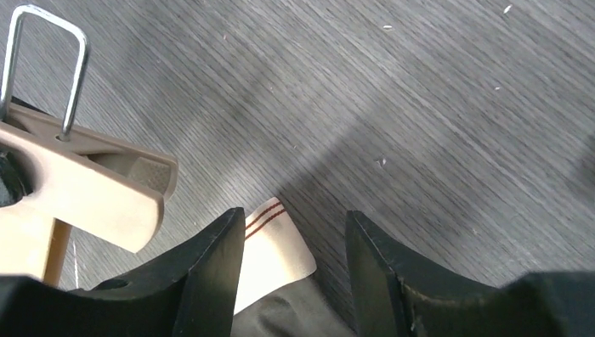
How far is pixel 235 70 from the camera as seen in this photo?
0.583ft

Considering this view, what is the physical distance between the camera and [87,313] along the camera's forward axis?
0.044 m

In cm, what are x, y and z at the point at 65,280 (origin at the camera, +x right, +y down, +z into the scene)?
(-15.5, 7.5, 24.3)

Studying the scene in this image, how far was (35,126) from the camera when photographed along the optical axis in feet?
0.330

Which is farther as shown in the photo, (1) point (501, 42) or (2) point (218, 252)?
(1) point (501, 42)

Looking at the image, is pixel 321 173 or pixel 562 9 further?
pixel 321 173

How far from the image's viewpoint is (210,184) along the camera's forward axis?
189 mm

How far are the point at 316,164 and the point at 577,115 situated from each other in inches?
3.88

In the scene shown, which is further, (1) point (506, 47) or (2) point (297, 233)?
(2) point (297, 233)

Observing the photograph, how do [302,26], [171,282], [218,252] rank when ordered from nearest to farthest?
[171,282]
[218,252]
[302,26]

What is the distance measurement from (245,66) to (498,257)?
0.136m

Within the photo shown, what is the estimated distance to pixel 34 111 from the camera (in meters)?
0.105

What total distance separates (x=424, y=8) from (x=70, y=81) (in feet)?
0.672

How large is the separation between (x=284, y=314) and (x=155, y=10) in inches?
6.62

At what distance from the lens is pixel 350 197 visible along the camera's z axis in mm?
161

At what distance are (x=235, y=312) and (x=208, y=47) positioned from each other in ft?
0.438

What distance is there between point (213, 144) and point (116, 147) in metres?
0.077

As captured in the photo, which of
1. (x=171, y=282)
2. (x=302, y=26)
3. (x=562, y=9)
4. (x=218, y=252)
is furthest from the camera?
(x=302, y=26)

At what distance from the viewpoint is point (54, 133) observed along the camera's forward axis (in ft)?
0.334

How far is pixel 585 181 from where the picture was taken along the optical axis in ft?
0.415

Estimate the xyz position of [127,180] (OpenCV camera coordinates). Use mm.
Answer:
(-46, 3, 98)

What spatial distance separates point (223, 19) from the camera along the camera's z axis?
178mm

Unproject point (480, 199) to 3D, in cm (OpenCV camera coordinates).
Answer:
(7.0, 1.2, 14.0)
